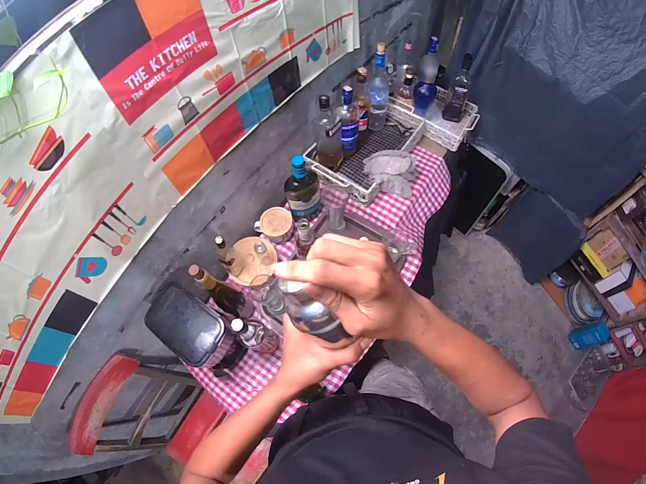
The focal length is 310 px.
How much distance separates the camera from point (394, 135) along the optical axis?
1097 mm

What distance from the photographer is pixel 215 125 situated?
59.3cm

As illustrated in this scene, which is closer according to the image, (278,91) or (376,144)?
(278,91)

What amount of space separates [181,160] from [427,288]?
4.832ft

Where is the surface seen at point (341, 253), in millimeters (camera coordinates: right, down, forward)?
(16, 10, 271)

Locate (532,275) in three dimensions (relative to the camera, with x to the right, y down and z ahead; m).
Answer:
(1.321, 0.215, 1.604)

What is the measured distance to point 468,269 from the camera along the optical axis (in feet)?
5.427

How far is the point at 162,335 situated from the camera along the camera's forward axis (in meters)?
0.613

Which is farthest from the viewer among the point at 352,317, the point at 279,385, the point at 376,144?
the point at 376,144

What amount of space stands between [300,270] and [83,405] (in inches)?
32.73

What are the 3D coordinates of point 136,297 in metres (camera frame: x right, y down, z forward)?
(-0.464, 0.140, 0.658)

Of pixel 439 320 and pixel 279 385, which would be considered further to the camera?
pixel 279 385

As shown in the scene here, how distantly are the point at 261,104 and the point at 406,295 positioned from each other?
0.575 meters

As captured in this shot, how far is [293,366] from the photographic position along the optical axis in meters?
0.357

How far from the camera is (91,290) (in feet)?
1.652

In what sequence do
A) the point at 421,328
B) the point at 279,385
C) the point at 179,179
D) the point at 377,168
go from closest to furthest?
the point at 421,328, the point at 279,385, the point at 179,179, the point at 377,168

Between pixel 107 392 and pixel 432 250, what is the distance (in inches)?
67.46

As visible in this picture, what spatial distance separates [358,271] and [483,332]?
1639 mm

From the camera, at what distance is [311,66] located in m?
0.731

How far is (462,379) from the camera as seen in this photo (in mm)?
323

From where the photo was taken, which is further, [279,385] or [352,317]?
[279,385]

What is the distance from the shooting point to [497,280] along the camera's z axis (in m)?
1.641

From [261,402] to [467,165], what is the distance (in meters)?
1.410
